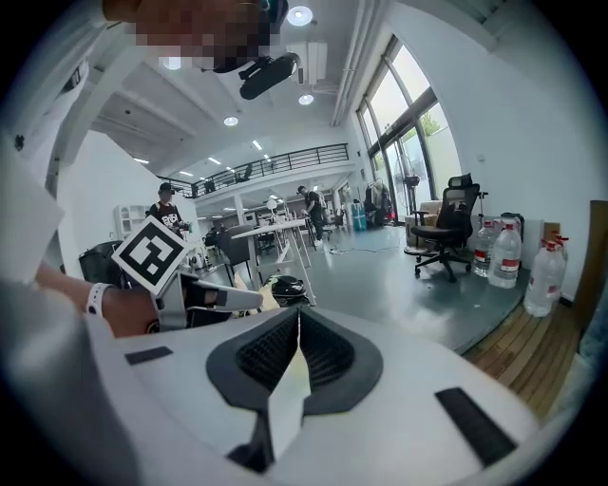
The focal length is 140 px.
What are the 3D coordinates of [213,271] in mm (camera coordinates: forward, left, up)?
(2918, 2035, -715)

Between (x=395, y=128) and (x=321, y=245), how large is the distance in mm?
3397

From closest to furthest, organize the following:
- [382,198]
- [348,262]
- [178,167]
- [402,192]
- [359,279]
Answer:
[359,279] < [348,262] < [402,192] < [382,198] < [178,167]

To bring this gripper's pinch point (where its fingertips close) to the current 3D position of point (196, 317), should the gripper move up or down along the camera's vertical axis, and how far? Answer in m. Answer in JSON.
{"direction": "down", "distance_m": 0.048}

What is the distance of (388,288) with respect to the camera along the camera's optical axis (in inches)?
47.83

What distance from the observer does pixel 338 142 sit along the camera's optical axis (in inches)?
210.36

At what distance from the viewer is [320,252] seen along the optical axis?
2.760m

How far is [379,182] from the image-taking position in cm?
367.6

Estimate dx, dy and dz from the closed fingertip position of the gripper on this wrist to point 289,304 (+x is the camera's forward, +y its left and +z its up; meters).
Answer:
(1.176, 0.122, -0.557)

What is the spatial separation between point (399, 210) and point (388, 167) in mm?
1255

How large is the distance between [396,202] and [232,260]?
4.165 meters

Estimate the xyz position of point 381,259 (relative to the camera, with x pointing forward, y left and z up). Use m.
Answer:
(1.869, -1.106, -0.283)

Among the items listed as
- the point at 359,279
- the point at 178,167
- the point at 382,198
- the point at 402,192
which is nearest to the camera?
the point at 359,279

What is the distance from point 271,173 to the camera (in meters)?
5.953

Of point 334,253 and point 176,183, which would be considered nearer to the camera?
point 334,253

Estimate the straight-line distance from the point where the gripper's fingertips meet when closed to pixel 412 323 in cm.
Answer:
110.5

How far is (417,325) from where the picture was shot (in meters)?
0.715

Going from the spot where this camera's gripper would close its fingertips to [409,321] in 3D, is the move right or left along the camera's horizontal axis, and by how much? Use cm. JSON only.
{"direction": "right", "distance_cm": 73.9}

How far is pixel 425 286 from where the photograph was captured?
105.7 centimetres

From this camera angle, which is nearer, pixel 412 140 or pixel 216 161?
pixel 412 140

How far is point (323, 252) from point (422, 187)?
2569 mm

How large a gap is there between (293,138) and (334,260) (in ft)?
18.768

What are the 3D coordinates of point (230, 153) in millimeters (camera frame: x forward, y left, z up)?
(5828, 3459, 4123)

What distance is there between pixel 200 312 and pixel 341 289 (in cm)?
140.3

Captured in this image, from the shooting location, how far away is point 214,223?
6814 millimetres

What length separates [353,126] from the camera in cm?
418.7

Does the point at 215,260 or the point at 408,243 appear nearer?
the point at 408,243
